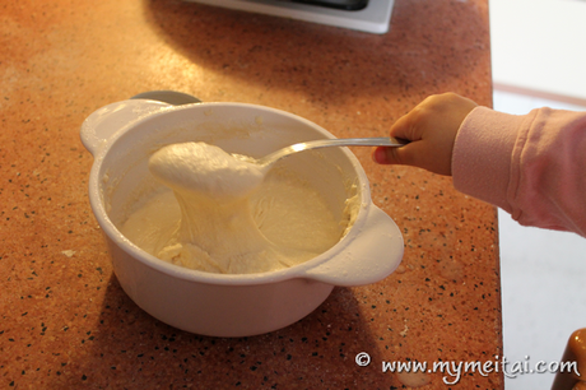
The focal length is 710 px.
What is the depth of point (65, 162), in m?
0.633
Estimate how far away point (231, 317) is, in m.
0.476
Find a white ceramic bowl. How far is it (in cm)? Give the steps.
Pixel: (219, 291)
Endpoints: (82, 138), (382, 278)
Apparent span = sqrt((382 - 82)^2 + (278 - 138)^2) = 331 px
Physical span: about 23.1 cm
Distance from the camera = focal length * physical span / apparent span = 710 * 23.1 / 331 = 49.5 cm
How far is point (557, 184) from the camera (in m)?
0.520
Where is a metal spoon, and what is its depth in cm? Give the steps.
Pixel: (326, 144)
Endpoints: (256, 159), (407, 140)
Apparent span = sqrt((407 - 256)^2 + (159 - 140)^2) = 152 px
Physical span: about 11.9 cm
Distance from the camera = focal length * physical span / apparent span = 710 * 11.9 / 152 = 55.6 cm
